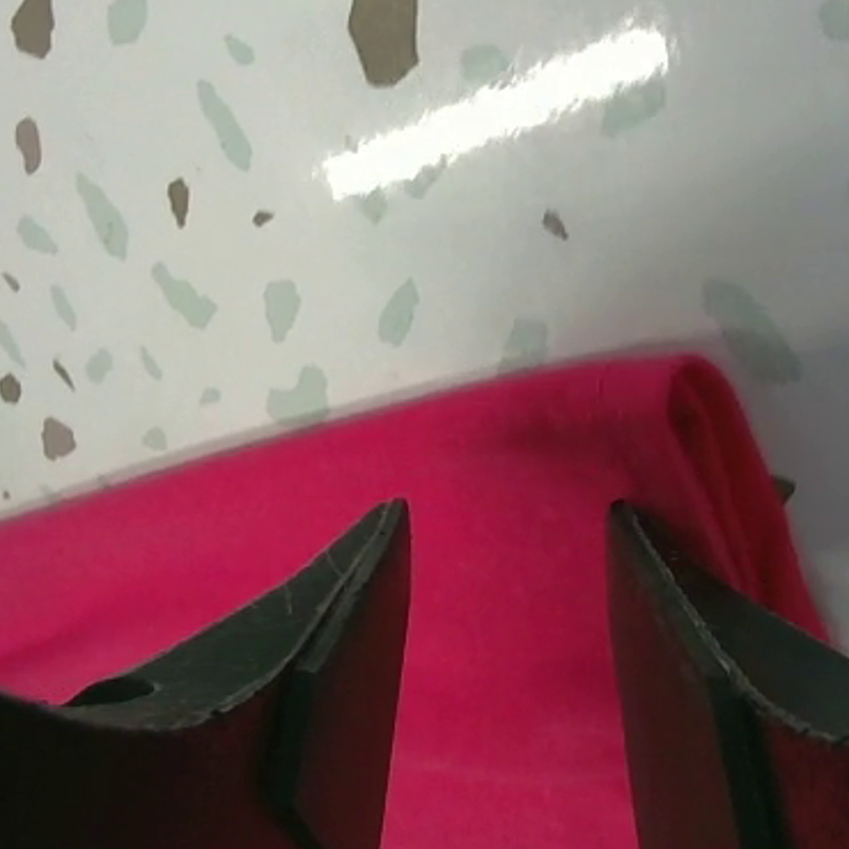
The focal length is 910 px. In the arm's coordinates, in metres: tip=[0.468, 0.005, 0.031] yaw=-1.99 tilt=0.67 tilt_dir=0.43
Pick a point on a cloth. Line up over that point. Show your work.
Cloth: at (508, 827)
Where the gripper would land: (554, 481)
Offset right in the picture ≈ -0.013 m
Offset up in the picture ≈ -0.101 m
Picture right, in the arm's axes = (cos(yaw), sin(yaw)) = (cos(-1.99), sin(-1.99)) = (-0.407, -0.913)
Picture up, in the arm's axes = (-sin(yaw), cos(yaw)) = (0.913, -0.407)
Move = offset right × picture right + offset up × picture up = -0.013 × (-0.407, -0.913) + (-0.101) × (0.913, -0.407) = (-0.087, 0.053) m
Target = tip + move = (0.468, 0.005) + (-0.087, 0.053) = (0.381, 0.058) m
Length of the move = √((-0.087)² + 0.053²) = 0.102 m
Lined up before moving (within 0.02 m)? 0.102 ≥ 0.02, so no
